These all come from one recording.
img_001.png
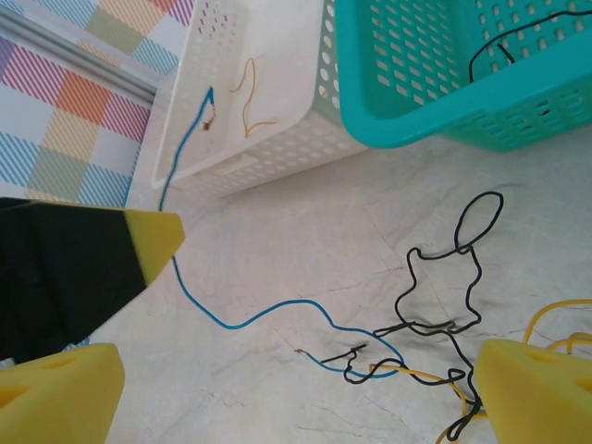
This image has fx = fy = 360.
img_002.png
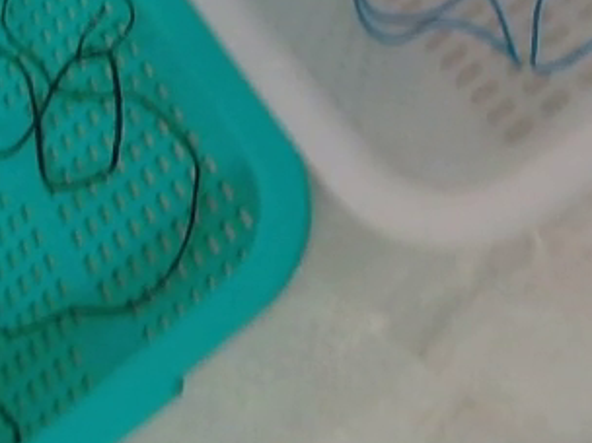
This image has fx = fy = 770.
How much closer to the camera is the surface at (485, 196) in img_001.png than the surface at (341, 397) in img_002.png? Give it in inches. 2.8
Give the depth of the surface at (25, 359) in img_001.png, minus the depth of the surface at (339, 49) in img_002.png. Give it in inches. -5.9
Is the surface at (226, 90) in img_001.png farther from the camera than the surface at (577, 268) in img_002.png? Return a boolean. True
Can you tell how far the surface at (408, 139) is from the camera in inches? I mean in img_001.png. 5.8
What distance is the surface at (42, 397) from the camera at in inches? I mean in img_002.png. 13.4
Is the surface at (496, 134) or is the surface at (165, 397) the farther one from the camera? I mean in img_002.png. surface at (496, 134)
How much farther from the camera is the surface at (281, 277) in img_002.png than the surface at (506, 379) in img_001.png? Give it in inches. 4.6
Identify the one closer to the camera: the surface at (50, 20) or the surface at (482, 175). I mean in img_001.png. surface at (482, 175)
